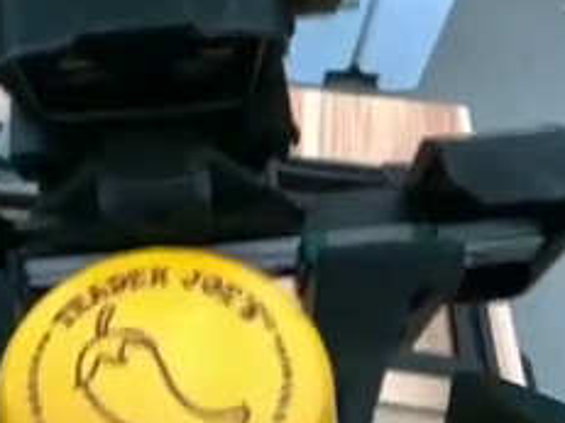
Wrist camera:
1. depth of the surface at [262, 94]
Somewhere near 15.4 centimetres.
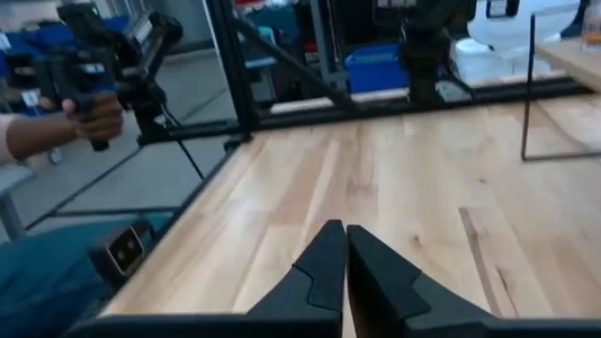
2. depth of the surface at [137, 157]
Somewhere near 327.6 centimetres.
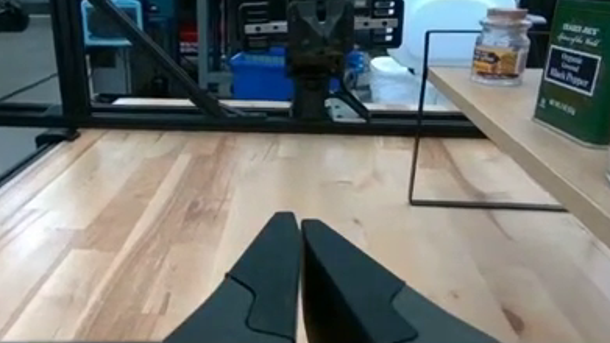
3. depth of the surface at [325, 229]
Somewhere near 9.9 centimetres.
